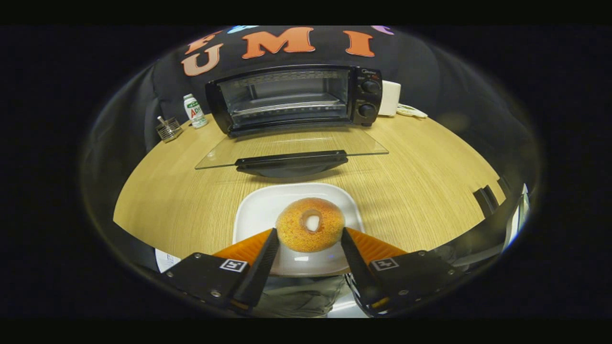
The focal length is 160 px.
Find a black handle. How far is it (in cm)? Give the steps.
Location: (291, 162)
Opposite edges: (236, 170), (347, 160)
Size in pixels = sqrt((347 - 236)^2 + (170 - 160)^2) = 111 px
Physical size ≈ 14.4 cm
Distance from the camera = focal length * physical size / size in pixels = 160 * 14.4 / 111 = 20.8 cm
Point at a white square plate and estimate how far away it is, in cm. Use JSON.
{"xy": [258, 210], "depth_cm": 18.7}
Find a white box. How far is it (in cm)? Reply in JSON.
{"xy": [389, 98], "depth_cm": 36.4}
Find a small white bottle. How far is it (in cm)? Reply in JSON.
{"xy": [195, 111], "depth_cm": 42.1}
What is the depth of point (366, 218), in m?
0.177
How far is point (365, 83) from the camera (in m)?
0.238
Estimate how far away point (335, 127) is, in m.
0.348
